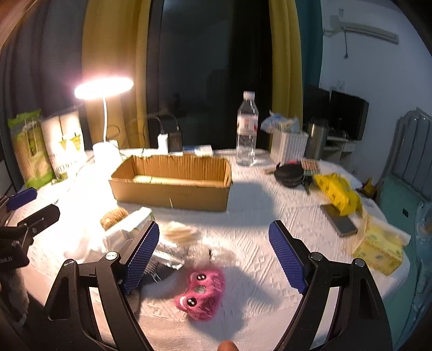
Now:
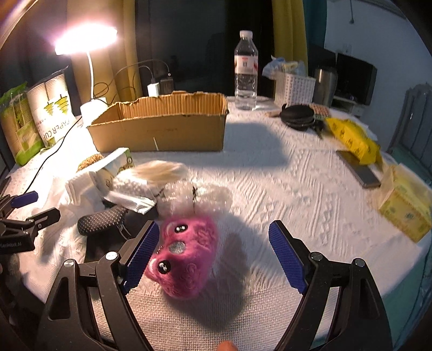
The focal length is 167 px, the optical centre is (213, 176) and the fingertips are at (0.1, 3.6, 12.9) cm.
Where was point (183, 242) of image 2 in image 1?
[204, 286]
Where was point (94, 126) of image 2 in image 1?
[116, 182]
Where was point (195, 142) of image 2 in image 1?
[204, 205]
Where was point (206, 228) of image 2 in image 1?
[218, 277]
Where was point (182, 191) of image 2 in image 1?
[202, 252]
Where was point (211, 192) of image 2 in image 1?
[222, 254]
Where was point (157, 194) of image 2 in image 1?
[183, 254]
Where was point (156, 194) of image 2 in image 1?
[183, 254]
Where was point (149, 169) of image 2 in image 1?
[172, 232]
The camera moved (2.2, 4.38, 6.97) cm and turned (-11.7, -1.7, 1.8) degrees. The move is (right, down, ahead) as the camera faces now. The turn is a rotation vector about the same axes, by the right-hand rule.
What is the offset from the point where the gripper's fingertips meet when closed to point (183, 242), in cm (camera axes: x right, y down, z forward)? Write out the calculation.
Match in image 1: (204, 286)
Lens distortion: large, but it mostly cancels out here
Corrected for the turn = (204, 286) rotated by (11.7, 1.7, -1.8) degrees = (212, 242)
Shift in x = 212 - 183 = 29 px
Pixels from centre = 212 - 213 = -1 px
Depth = (focal length * move right - pixels from centre * move ahead) / shift = (167 * 2.2 - (-1) * 6.97) / 29 = (367.4 - (-6.97)) / 29 = 374.37 / 29 = 12.9 cm
Right of the camera ≈ -2.5 cm
Down from the camera ≈ 5.5 cm
Offset = (right, down, depth) - fingertips = (-2.5, 5.5, 12.9) - (0.1, 3.6, 12.9) = (-2.6, 1.9, 0.0) cm
Between the fingers? maybe
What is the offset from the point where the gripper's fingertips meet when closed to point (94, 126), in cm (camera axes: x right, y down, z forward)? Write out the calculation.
Match in image 1: (116, 182)
Lens distortion: too large to triangulate
Depth by eye ≈ 23.3 cm
Right of the camera ≈ -21.2 cm
Down from the camera ≈ -8.9 cm
Offset = (right, down, depth) - fingertips = (-21.2, -8.9, 23.3) - (0.1, 3.6, 12.9) = (-21.3, -12.5, 10.4) cm
Between the fingers? no
